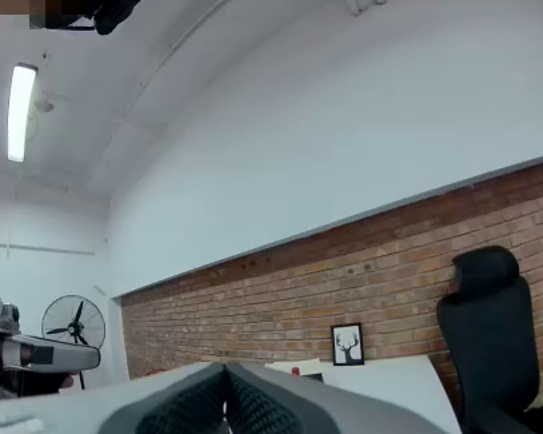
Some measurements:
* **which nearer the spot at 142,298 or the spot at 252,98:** the spot at 252,98
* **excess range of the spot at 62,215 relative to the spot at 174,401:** 2.1 meters
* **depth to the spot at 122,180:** 2.6 meters
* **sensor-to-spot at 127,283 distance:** 1.9 meters
